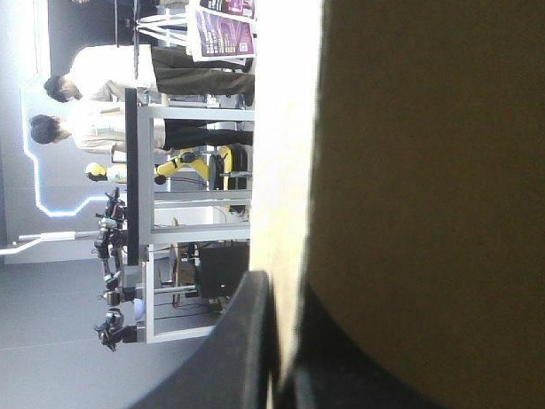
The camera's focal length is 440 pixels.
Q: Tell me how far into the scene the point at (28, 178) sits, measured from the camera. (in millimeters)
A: approximately 3848 millimeters
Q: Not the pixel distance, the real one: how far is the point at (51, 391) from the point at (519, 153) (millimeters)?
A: approximately 3181 millimeters
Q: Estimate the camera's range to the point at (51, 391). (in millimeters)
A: approximately 2716 millimeters
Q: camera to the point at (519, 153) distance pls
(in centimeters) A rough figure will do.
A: approximately 8 centimeters
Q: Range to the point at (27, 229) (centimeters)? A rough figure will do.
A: approximately 393 centimeters
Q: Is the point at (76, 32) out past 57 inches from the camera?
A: yes
